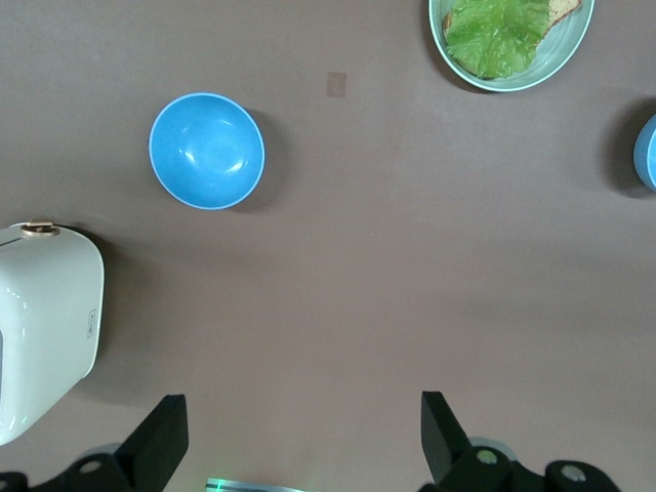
Does the right side of the frame lie nearer to the white toaster than the left side does?
No

If the image is split into two equal columns numbered 0 and 1 from the left, which holds the white toaster, column 1 or column 0?
Column 0

